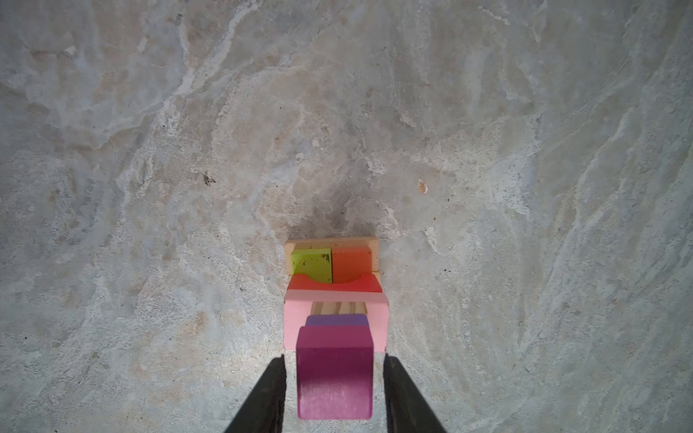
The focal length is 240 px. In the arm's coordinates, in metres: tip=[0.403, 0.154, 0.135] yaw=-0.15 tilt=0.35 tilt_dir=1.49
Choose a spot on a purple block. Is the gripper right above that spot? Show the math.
Purple block: at (333, 349)
Going straight down, the gripper lands at: (331, 372)
Gap right in the image ≈ 0.001 m
Gap up in the image ≈ 0.009 m
Image right, in the arm's axes = (cos(yaw), sin(yaw)) = (cos(-0.15), sin(-0.15)) = (0.989, -0.149)
Image up, in the arm's axes = (-sin(yaw), cos(yaw)) = (0.149, 0.989)
Move = gap right * image right + gap up * image up = 0.001 * (0.989, -0.149) + 0.009 * (0.149, 0.989) = (0.002, 0.009) m
Goal = tip + move = (0.403, 0.154) + (0.002, 0.009) = (0.405, 0.163) m
Distance to move = sqrt(0.002^2 + 0.009^2) = 0.009 m
Lined up (within 0.02 m)? 0.009 < 0.02, so yes
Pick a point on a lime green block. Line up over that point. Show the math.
Lime green block: at (311, 262)
Going straight down, the gripper lands at: (331, 372)
Gap right in the image ≈ -0.017 m
Gap up in the image ≈ 0.019 m
Image right, in the arm's axes = (cos(yaw), sin(yaw)) = (cos(-0.15), sin(-0.15)) = (0.989, -0.149)
Image up, in the arm's axes = (-sin(yaw), cos(yaw)) = (0.149, 0.989)
Move = gap right * image right + gap up * image up = -0.017 * (0.989, -0.149) + 0.019 * (0.149, 0.989) = (-0.014, 0.021) m
Goal = tip + move = (0.403, 0.154) + (-0.014, 0.021) = (0.389, 0.175) m
Distance to move = sqrt((-0.014)^2 + 0.021^2) = 0.025 m
Lined up to begin with (within 0.02 m)? 0.025 >= 0.02, so no
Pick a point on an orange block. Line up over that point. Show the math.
Orange block: at (352, 260)
Going straight down, the gripper lands at: (331, 372)
Gap right in the image ≈ 0.013 m
Gap up in the image ≈ 0.020 m
Image right, in the arm's axes = (cos(yaw), sin(yaw)) = (cos(-0.15), sin(-0.15)) = (0.989, -0.149)
Image up, in the arm's axes = (-sin(yaw), cos(yaw)) = (0.149, 0.989)
Move = gap right * image right + gap up * image up = 0.013 * (0.989, -0.149) + 0.020 * (0.149, 0.989) = (0.016, 0.018) m
Goal = tip + move = (0.403, 0.154) + (0.016, 0.018) = (0.419, 0.172) m
Distance to move = sqrt(0.016^2 + 0.018^2) = 0.024 m
Lined up to begin with (within 0.02 m)? 0.024 >= 0.02, so no
